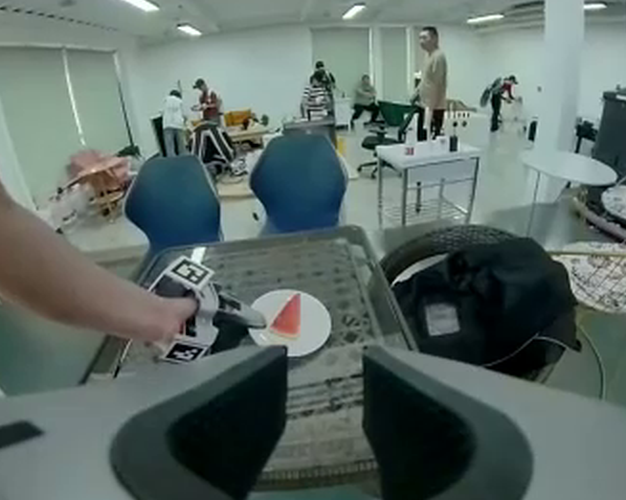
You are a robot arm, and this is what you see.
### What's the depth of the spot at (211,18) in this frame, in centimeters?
435.8

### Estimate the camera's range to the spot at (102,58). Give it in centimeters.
404.6

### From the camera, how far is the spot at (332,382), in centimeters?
46.6

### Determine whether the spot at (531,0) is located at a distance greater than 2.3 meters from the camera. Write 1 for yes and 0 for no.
1

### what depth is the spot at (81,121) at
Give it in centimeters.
382.4

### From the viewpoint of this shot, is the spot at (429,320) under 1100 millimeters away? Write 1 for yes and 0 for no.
1

